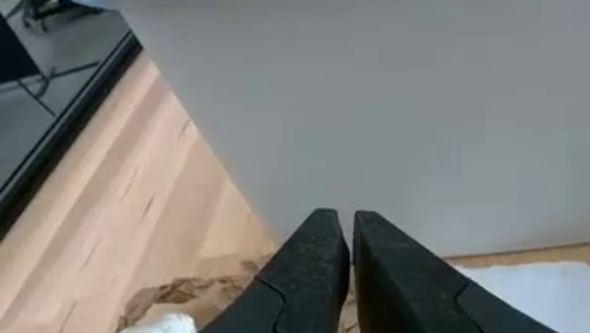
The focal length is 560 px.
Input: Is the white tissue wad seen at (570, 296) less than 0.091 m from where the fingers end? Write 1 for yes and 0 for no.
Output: 0
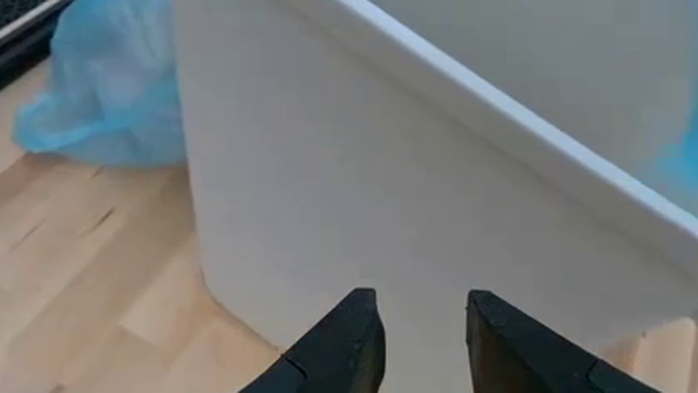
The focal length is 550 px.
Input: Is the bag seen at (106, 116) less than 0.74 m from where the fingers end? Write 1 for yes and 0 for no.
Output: 1
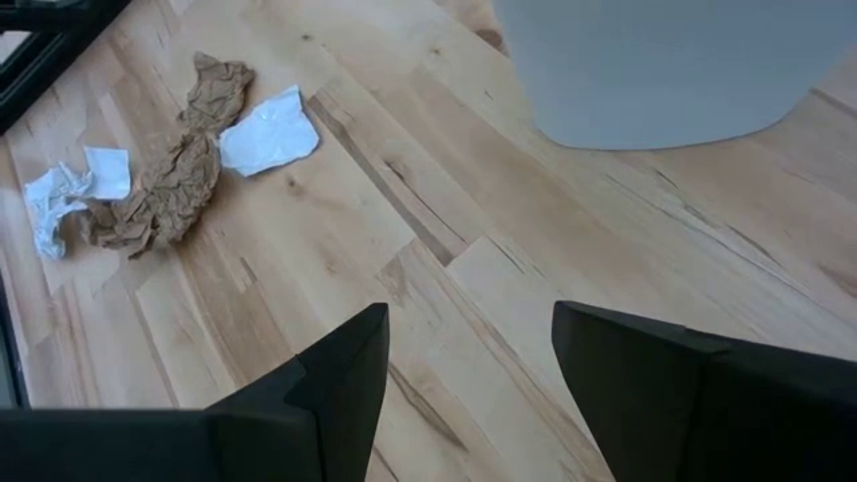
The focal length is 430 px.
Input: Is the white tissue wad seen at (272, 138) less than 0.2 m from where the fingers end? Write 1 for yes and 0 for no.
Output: 0
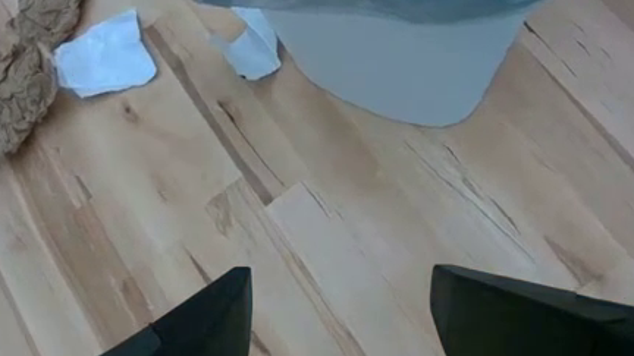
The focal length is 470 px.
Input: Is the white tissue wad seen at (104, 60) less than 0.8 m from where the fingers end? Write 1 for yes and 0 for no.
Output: 1
